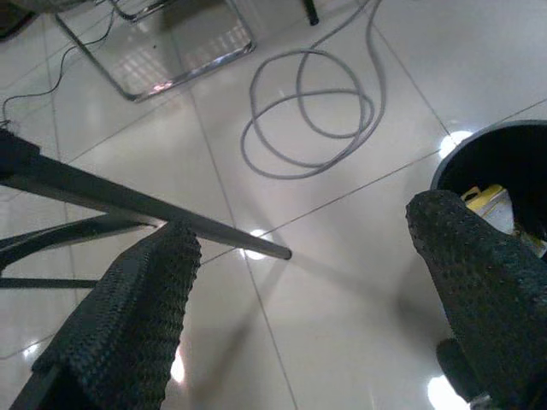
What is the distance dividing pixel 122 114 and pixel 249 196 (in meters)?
0.530

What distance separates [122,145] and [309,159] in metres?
0.587

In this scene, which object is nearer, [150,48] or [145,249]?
[145,249]

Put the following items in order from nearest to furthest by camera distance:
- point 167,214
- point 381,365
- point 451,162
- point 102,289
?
point 102,289 → point 167,214 → point 451,162 → point 381,365

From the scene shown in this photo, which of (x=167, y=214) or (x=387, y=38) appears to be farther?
(x=387, y=38)

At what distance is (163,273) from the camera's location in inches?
2.94

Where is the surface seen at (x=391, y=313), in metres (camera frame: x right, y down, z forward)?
(0.233, 0.219, 0.702)

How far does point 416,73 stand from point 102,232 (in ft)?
2.468

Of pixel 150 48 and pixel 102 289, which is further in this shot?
pixel 150 48

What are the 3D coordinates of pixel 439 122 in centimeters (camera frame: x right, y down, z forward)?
(36.1, -18.5, 76.2)

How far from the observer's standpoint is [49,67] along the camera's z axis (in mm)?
1260

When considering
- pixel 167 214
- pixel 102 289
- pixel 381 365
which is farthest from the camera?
pixel 381 365

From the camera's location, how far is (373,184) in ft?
2.551

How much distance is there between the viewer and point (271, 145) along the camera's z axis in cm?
88.4

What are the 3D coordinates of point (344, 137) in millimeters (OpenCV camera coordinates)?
(162, -164, 826)

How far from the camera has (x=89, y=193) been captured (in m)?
0.272

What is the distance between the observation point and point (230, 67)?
3.231 ft

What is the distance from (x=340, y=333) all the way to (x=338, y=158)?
0.391m

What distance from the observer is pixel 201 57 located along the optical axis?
103.0cm

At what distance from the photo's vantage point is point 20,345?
3.237 feet

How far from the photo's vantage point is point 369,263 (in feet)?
2.428

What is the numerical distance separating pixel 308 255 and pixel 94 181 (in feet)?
1.875

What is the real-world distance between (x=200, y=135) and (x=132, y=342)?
3.102 ft
